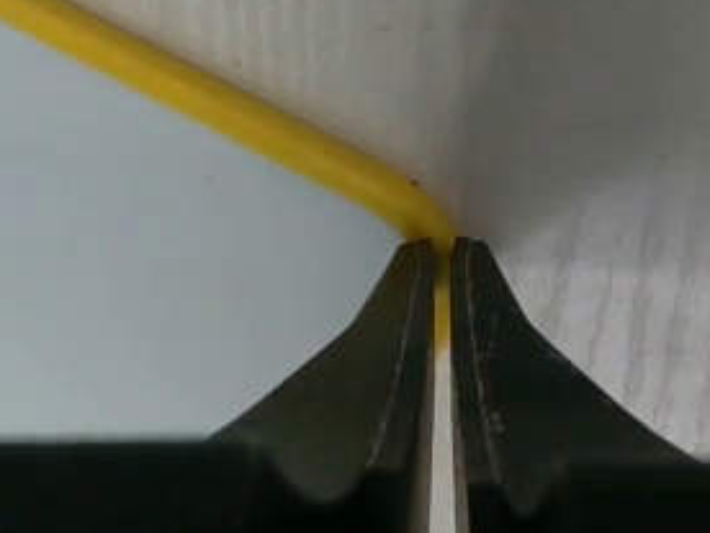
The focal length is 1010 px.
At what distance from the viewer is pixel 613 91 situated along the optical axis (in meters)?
0.130

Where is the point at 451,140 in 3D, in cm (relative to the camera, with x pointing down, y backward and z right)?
(-1.8, -14.3, 1.4)

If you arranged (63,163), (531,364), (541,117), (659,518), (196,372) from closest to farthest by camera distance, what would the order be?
1. (659,518)
2. (531,364)
3. (541,117)
4. (63,163)
5. (196,372)

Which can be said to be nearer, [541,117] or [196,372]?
[541,117]

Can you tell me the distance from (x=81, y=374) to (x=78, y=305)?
1.8cm

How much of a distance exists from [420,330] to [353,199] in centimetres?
4.7

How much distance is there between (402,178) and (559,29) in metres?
0.035

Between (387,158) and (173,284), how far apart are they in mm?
50

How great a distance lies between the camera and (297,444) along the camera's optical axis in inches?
3.15

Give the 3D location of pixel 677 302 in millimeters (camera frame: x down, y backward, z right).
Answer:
(5, -148, 48)

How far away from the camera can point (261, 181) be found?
6.20 inches

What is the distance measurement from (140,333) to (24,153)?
0.128ft

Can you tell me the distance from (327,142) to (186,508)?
0.388ft

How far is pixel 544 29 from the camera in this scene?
0.127 meters

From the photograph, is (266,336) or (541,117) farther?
(266,336)

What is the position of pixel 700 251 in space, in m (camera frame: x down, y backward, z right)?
(-0.002, -0.141, 0.050)

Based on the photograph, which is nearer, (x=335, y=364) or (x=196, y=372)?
(x=335, y=364)

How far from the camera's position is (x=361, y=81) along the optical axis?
0.141 m

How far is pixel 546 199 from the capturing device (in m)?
0.144

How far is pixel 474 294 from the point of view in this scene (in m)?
0.120

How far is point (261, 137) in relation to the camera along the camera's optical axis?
152 millimetres

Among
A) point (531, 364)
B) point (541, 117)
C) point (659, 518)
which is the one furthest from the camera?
point (541, 117)

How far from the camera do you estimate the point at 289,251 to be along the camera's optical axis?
0.164 metres
